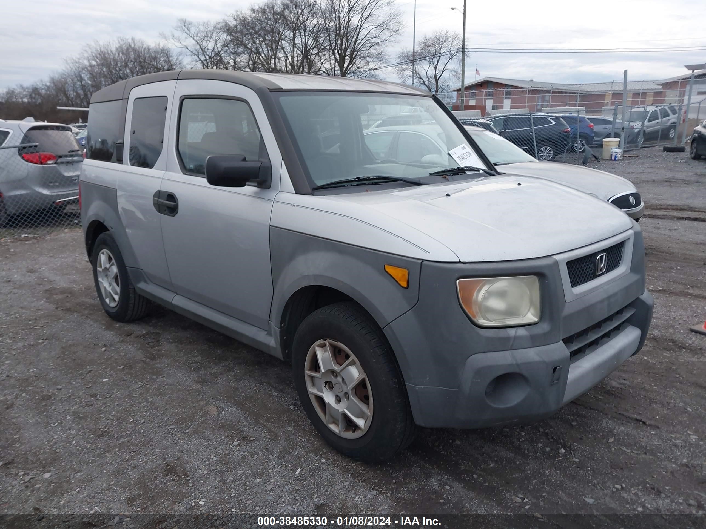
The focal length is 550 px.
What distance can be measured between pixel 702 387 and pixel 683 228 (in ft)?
18.5

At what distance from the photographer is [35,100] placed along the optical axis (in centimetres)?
5325

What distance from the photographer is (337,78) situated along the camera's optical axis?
4020 millimetres

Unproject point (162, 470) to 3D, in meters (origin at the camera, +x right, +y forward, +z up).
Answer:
(-1.03, 3.00, -1.11)

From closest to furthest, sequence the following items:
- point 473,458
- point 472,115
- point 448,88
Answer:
point 473,458 < point 472,115 < point 448,88

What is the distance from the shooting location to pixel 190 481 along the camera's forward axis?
9.52ft

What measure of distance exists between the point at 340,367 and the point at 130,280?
2.74 m

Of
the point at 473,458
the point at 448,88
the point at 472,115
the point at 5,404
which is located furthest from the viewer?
the point at 448,88

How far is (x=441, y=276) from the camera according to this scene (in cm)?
239

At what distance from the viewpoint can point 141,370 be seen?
4.27 metres

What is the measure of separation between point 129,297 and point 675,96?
30.6 m

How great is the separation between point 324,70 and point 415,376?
4658 centimetres

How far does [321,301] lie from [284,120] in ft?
3.55

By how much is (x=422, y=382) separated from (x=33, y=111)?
53.9 m

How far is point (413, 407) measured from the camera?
2.56 m

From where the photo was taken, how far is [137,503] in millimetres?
2746

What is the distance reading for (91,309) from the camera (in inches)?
226

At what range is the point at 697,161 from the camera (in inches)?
690

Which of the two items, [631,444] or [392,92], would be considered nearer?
[631,444]

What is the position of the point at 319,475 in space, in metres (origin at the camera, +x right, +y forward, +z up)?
(-0.17, 2.91, -1.11)

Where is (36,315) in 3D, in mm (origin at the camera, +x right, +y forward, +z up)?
(-3200, 5605, -514)

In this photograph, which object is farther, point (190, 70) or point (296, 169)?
point (190, 70)

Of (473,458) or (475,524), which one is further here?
(473,458)
